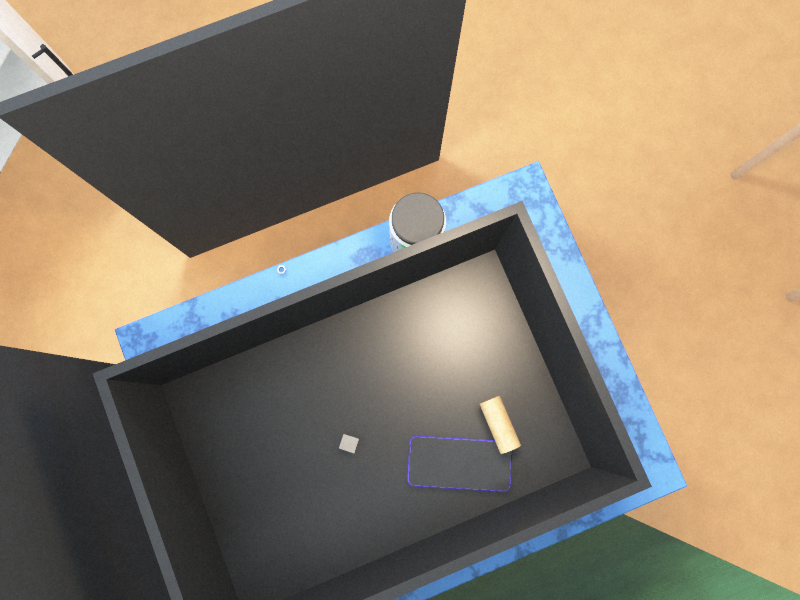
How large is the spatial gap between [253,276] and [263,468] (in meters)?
0.304

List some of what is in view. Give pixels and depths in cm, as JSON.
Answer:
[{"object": "jar", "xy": [415, 220], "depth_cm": 102.9}, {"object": "block", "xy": [348, 443], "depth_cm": 110.4}]

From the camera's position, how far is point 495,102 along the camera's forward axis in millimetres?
2105

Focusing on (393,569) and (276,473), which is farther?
(276,473)

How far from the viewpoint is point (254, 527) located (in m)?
1.097

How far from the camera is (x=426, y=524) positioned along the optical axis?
3.607ft

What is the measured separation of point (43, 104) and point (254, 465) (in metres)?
0.627

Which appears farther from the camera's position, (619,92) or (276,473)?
(619,92)

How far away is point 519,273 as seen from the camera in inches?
42.06

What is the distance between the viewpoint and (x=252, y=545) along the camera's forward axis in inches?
43.05

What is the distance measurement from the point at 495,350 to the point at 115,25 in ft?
5.479

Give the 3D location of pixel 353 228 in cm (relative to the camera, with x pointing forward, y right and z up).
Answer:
(204.5, -13.2, 20.4)

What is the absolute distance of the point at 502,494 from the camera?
1.107 m

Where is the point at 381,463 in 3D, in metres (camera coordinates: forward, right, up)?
(1.113, -0.029, -0.253)

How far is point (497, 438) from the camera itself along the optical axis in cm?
108.5

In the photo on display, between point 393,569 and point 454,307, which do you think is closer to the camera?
point 393,569

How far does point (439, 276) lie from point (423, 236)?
145mm

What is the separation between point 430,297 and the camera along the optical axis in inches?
45.38
